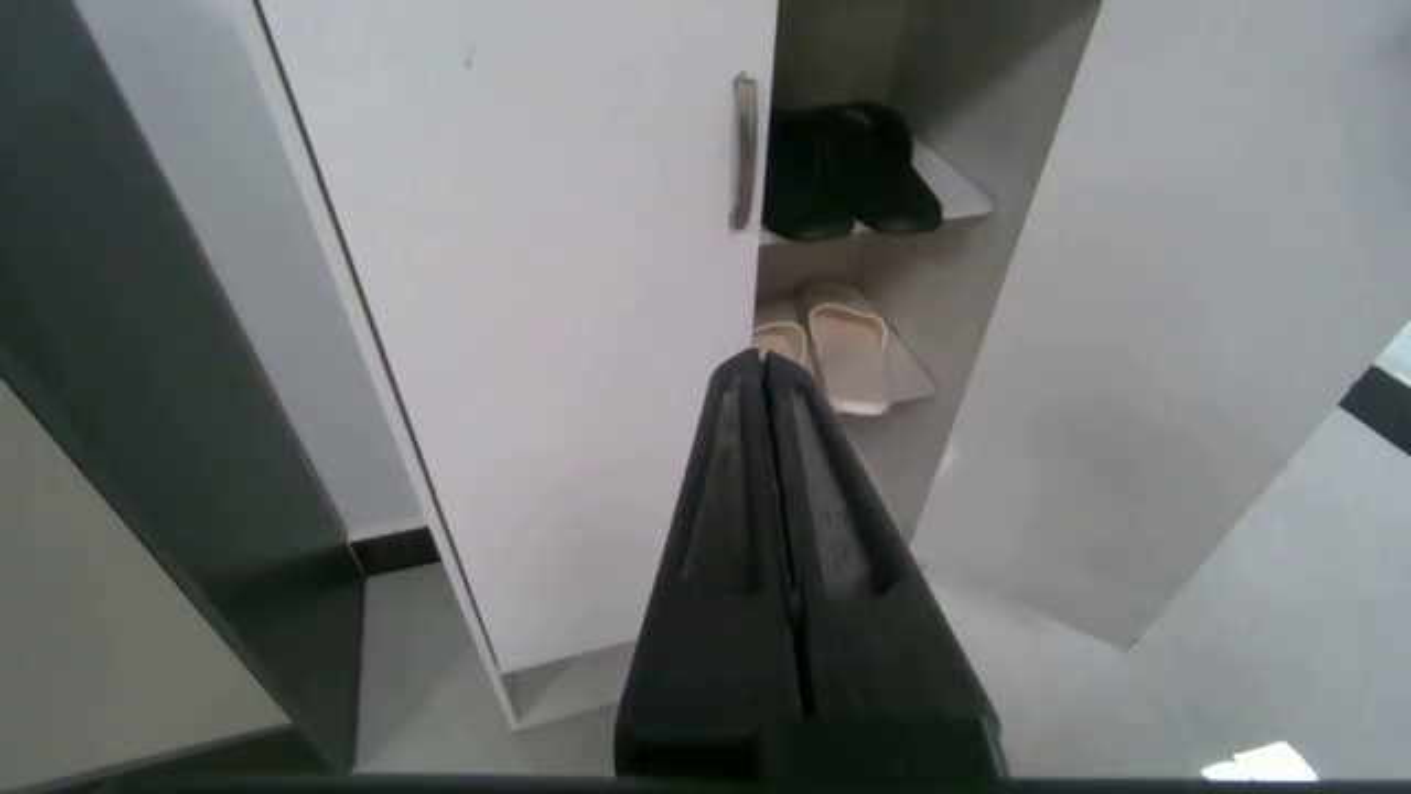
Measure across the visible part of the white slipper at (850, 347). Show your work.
Physical size ~ 8.2 cm
Edges: (815, 356), (888, 339)
Apparent size = sqrt((888 - 815)**2 + (356 - 339)**2) = 75 px
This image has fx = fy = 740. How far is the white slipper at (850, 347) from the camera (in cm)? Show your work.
Depth = focal length * physical size / apparent size = 740 * 8.2 / 75 = 80.9 cm
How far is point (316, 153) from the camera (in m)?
0.351
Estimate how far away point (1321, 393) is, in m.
0.523
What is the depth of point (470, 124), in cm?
36.4
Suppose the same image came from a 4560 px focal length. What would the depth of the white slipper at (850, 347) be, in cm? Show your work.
Depth = focal length * physical size / apparent size = 4560 * 8.2 / 75 = 498.6 cm
